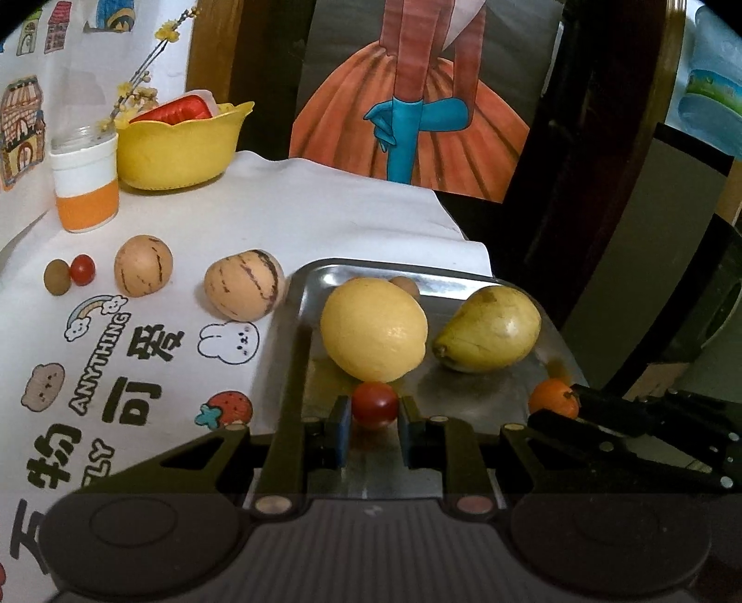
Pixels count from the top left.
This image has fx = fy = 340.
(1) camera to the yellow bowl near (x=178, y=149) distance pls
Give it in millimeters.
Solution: Approximately 303 millimeters.
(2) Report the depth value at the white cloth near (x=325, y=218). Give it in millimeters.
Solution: 367 millimeters.
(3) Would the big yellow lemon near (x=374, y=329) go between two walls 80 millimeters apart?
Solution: yes
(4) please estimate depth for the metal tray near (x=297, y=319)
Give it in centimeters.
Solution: Roughly 21.5 centimeters from the viewpoint.
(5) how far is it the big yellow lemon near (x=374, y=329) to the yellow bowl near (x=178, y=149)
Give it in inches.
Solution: Around 12.7 inches, point to point.
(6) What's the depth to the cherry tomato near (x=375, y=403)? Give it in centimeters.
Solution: Roughly 15.1 centimeters.
